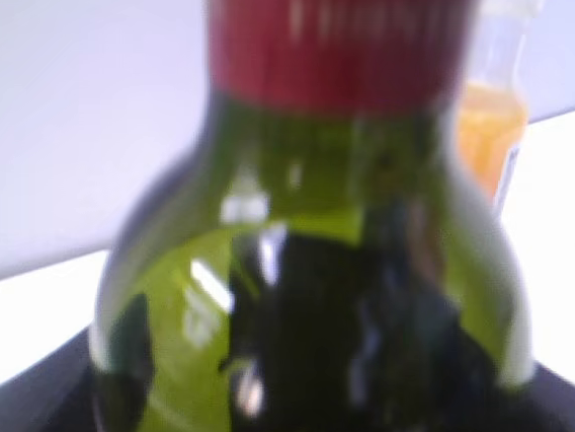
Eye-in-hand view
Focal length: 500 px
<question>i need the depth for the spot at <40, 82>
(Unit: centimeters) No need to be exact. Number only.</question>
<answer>27</answer>
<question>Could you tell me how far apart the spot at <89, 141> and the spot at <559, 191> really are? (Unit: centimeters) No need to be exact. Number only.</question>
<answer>40</answer>
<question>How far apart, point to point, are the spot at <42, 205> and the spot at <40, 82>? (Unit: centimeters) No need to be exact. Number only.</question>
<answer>7</answer>
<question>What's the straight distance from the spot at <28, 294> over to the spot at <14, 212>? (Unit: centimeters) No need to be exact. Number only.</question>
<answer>5</answer>
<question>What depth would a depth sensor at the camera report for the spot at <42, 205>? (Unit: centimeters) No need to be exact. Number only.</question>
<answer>30</answer>
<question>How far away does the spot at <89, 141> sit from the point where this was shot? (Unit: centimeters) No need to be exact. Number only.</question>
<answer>30</answer>
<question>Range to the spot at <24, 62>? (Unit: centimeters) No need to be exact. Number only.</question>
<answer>26</answer>
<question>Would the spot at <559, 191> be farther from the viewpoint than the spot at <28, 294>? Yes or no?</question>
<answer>yes</answer>
